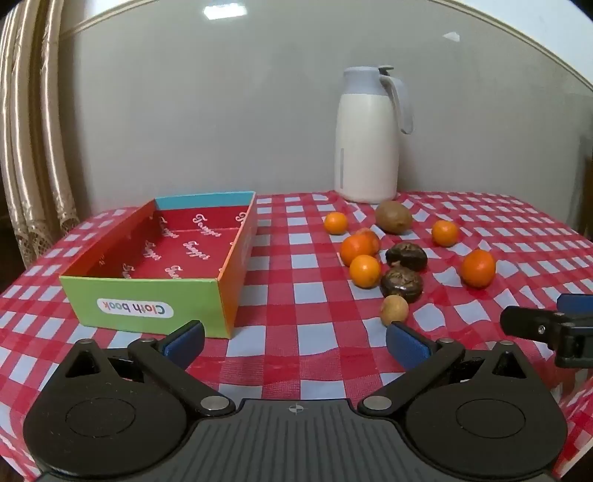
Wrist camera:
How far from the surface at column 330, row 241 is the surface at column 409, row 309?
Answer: 15.9 centimeters.
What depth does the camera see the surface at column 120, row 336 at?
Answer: 20.1 centimeters.
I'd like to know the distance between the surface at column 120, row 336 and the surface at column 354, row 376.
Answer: 19.6 centimeters.
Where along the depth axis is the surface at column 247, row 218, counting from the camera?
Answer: 29.0 centimeters.
